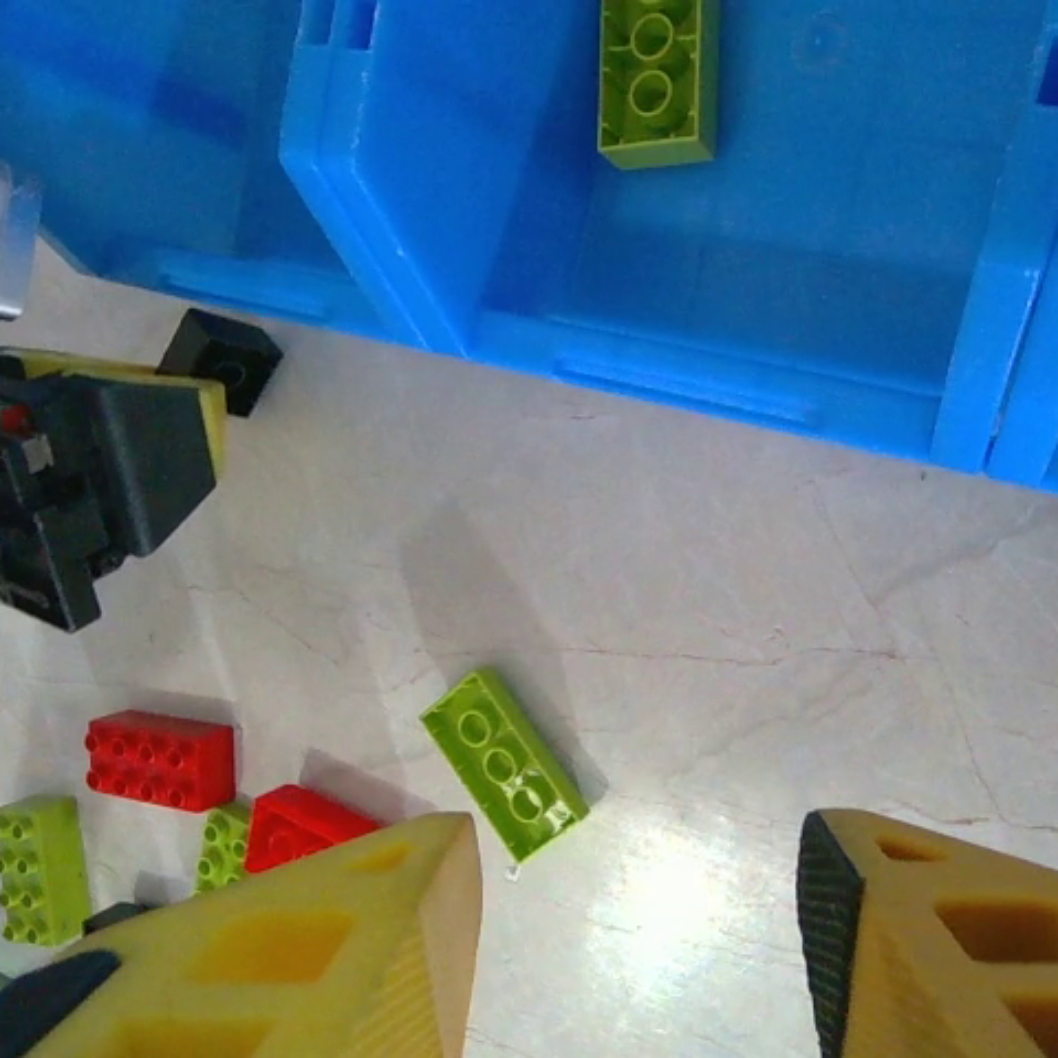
The longest visible dimension of the green lego at pixel (36,836) is 6.6 centimetres.
Measured from the camera, the green lego at pixel (36,836) is 39.1 centimetres away.
The distance from the camera to the small green brick at pixel (228,825) is 35.7 centimetres.
Measured in 3D, the distance from the green lego at pixel (36,836) to the small green brick at pixel (228,825) is 11.0 centimetres.
